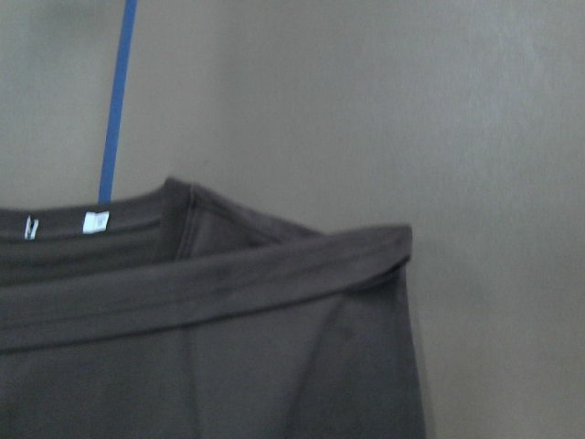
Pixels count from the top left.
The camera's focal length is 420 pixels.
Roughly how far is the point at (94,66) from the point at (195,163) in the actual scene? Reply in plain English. The distance is about 0.119 metres.
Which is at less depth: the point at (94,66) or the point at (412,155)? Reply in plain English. The point at (412,155) is nearer the lens.
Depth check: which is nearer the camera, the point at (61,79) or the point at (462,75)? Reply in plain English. The point at (462,75) is closest.
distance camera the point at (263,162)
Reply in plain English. It's roughly 0.268 metres from the lens.
